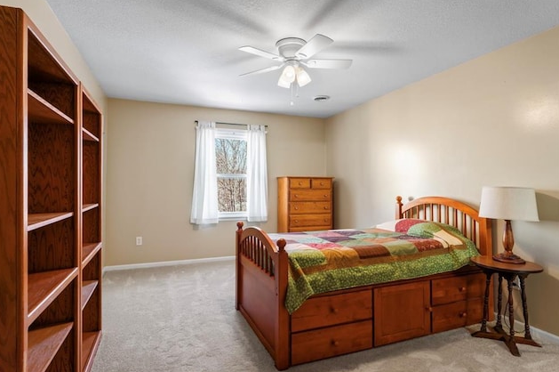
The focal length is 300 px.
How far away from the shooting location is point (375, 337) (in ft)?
7.55

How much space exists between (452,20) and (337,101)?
90.2 inches

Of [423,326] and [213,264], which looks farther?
[213,264]

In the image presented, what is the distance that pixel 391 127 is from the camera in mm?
4091

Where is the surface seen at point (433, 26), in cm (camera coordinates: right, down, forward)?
(124, -128, 238)

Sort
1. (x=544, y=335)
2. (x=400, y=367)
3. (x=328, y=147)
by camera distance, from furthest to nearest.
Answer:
(x=328, y=147), (x=544, y=335), (x=400, y=367)

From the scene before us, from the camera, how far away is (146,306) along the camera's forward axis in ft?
10.2

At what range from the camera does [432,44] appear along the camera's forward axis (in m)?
2.69

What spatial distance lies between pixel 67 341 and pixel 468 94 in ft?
12.8

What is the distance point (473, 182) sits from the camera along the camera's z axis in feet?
9.98

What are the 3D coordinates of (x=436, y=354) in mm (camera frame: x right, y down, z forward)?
(1171, 1255, 2216)

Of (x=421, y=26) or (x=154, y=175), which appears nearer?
(x=421, y=26)

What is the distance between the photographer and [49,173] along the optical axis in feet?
5.39

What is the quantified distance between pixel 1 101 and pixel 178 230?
3978mm

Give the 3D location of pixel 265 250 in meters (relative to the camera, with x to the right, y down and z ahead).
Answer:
(-0.11, 0.52, 2.37)

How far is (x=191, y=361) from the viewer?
83.8 inches

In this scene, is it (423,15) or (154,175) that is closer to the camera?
(423,15)

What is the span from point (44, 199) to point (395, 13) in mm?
2615

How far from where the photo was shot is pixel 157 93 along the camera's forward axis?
4.15 meters

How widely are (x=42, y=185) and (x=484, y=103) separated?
3.67 metres

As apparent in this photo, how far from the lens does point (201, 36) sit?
2518 millimetres

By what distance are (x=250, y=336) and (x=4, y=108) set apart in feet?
7.36

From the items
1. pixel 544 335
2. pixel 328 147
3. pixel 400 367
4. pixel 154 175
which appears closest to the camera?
pixel 400 367
